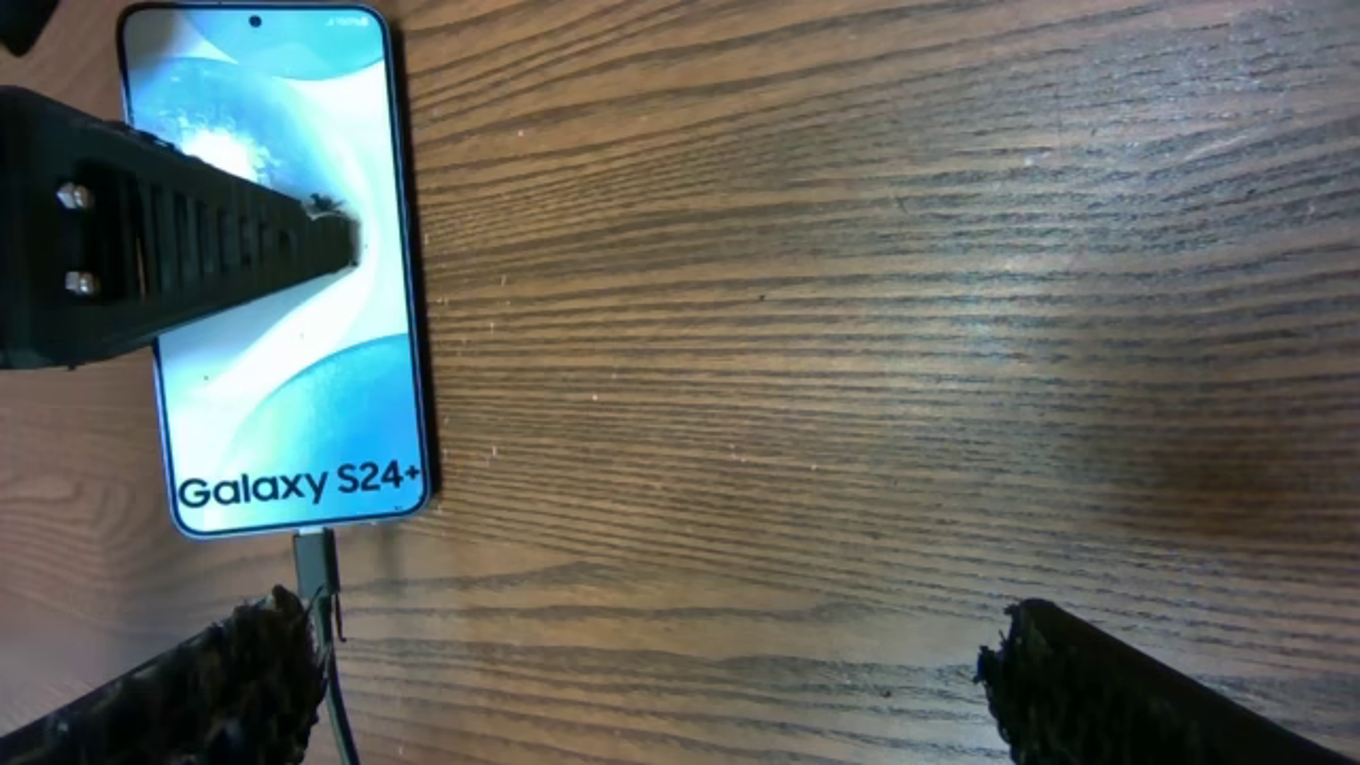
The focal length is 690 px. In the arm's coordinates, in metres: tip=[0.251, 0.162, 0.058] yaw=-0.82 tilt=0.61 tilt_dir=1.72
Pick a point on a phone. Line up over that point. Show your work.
Phone: at (279, 404)
Going straight down, the gripper lands at: (829, 509)
Error right in the image ≈ -0.166 m
Error up in the image ≈ 0.014 m
Image right, in the arm's axes = (cos(yaw), sin(yaw)) = (cos(-0.82), sin(-0.82)) = (0.682, -0.731)
Image up, in the arm's axes = (-sin(yaw), cos(yaw)) = (0.731, 0.682)
Move = error right × image right + error up × image up = -0.166 × (0.682, -0.731) + 0.014 × (0.731, 0.682) = (-0.103, 0.131) m
Target = tip + move = (0.251, 0.162) + (-0.103, 0.131) = (0.148, 0.293) m
Length of the move = √((-0.103)² + 0.131²) = 0.167 m
Lined up before moving (within 0.02 m)? 0.167 ≥ 0.02, so no
